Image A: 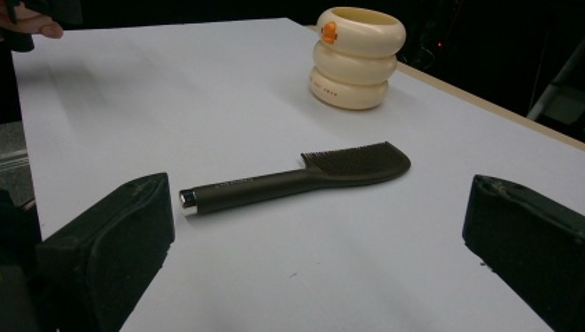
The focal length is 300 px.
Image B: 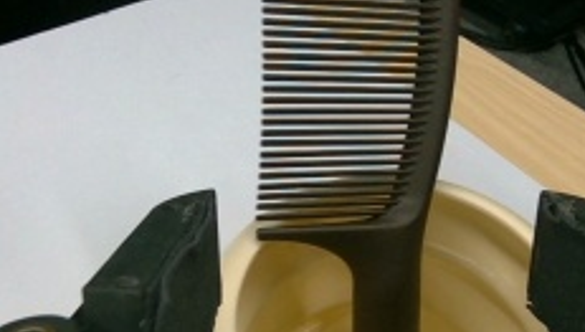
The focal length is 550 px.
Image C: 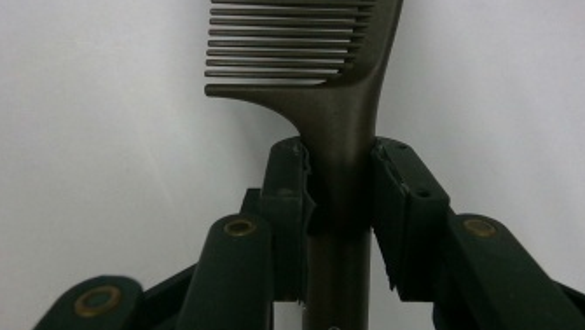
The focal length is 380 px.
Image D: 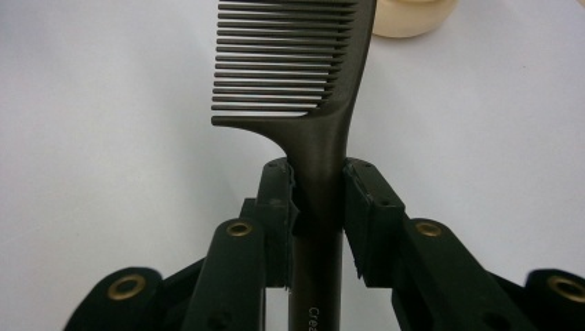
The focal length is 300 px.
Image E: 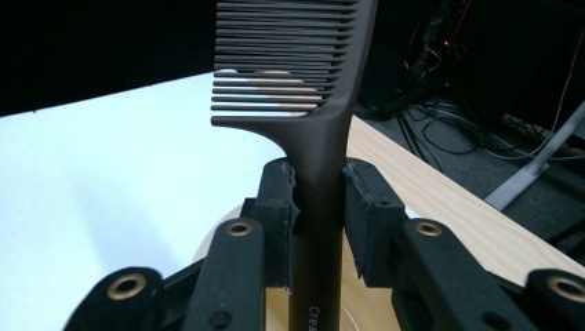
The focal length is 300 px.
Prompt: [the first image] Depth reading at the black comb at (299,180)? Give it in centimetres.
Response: 24.0 cm

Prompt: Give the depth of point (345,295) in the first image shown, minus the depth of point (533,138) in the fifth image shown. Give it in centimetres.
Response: -136.0 cm

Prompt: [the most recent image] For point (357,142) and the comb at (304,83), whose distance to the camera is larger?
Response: Point (357,142)

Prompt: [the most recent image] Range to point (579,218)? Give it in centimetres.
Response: 119.8 cm

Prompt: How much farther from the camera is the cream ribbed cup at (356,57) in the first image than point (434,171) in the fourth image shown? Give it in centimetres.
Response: 13.4 cm

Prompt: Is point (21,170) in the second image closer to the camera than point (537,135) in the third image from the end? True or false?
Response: False

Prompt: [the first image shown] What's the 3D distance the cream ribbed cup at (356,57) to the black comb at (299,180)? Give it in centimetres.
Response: 16.9 cm

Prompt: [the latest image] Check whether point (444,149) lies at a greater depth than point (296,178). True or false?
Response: True

